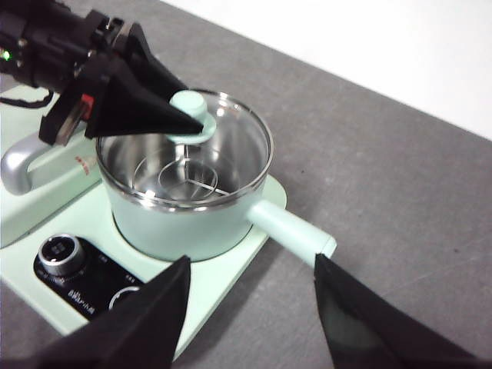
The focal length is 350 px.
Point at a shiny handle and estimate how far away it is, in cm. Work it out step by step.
Position in the image: (304, 240)
Edge pixels: (255, 202), (329, 257)
Size in the image = sqrt((329 - 255)**2 + (257 - 202)**2) = 92 px
True size ~ 7.8 cm
Distance from the camera = focal length * true size / size in the image = 350 * 7.8 / 92 = 29.7 cm
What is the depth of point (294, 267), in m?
0.41
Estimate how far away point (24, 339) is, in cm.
32.1
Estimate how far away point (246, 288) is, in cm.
38.3
